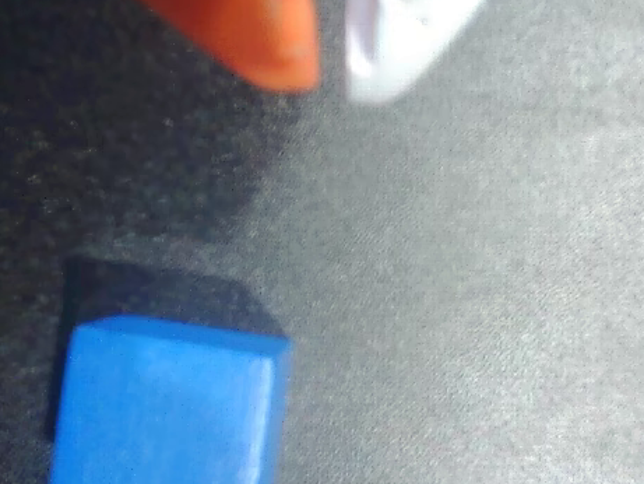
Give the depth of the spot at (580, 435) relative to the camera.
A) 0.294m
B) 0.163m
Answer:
B
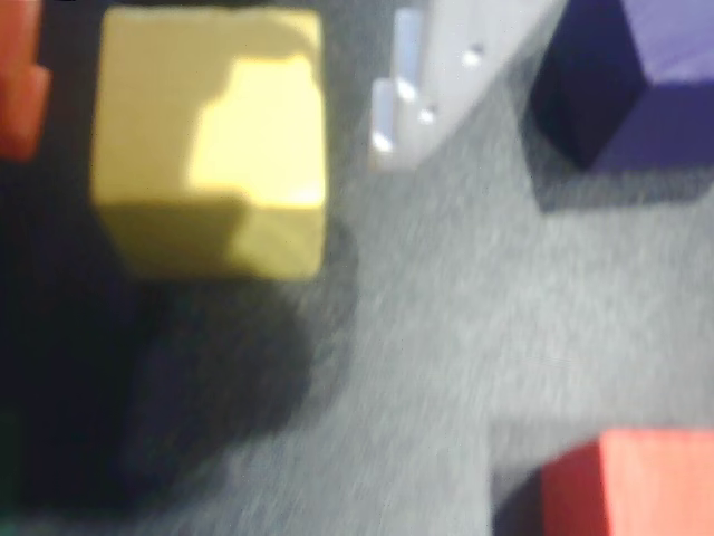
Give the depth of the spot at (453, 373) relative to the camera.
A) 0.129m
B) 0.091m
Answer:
B
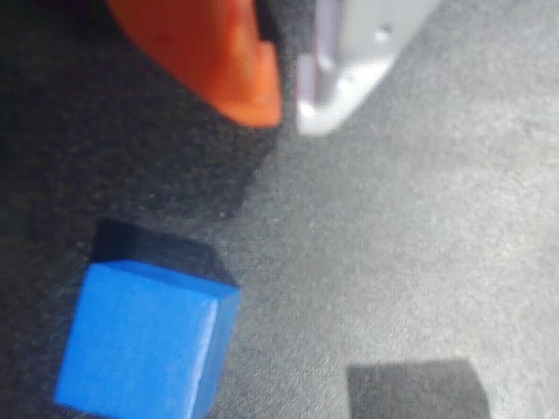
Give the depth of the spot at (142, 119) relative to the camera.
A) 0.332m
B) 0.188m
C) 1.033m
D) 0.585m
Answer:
B
